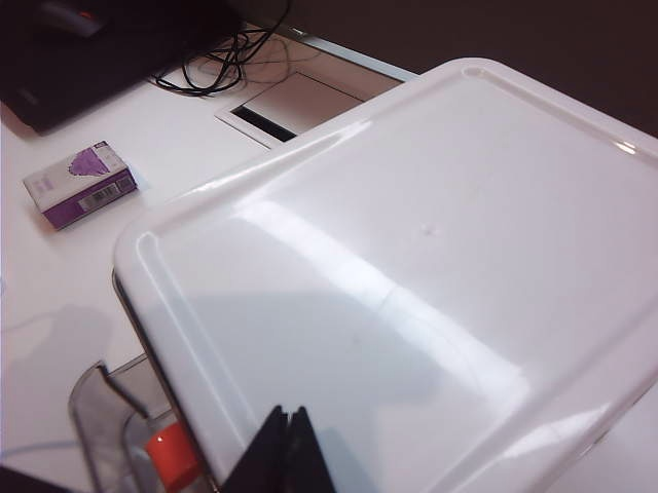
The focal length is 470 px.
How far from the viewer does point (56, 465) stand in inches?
10.48

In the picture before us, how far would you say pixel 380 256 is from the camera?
0.137 meters

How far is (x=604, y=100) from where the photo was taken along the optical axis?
331 mm

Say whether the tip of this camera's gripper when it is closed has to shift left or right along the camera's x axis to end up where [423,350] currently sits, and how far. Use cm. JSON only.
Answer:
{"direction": "right", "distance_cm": 3.1}

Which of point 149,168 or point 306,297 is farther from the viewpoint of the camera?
point 149,168

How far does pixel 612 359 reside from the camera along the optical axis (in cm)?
11.1

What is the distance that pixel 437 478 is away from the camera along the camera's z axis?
99mm

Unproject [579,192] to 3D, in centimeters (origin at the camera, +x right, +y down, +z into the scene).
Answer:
(7.6, -1.6, 14.6)

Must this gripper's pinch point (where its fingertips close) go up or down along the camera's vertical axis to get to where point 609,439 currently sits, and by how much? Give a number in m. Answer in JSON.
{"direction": "down", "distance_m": 0.064}

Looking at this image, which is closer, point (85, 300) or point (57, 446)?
point (57, 446)

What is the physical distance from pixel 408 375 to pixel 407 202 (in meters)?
0.058

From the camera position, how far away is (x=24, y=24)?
62.0 cm

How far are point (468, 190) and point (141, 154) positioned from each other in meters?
0.381

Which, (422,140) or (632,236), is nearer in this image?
(632,236)

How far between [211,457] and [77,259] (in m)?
0.318

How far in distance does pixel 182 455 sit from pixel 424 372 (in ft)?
0.245

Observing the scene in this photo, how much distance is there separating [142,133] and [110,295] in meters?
0.199

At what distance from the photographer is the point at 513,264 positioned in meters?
0.131

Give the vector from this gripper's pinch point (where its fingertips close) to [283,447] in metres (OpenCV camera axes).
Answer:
(-0.001, 0.001, -0.008)

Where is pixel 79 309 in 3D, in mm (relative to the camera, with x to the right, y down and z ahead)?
(-182, 46, 336)

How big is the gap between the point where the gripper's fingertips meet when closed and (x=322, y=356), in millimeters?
25

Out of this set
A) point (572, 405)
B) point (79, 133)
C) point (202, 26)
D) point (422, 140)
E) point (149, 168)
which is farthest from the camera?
point (202, 26)

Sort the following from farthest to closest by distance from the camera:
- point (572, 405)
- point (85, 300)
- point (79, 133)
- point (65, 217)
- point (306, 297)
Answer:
point (79, 133)
point (65, 217)
point (85, 300)
point (306, 297)
point (572, 405)

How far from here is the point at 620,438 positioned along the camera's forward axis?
243 millimetres

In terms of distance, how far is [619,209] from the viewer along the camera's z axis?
0.464ft

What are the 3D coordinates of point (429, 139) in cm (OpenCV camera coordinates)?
(3.4, -3.8, 16.7)

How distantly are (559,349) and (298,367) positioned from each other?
6.4 centimetres
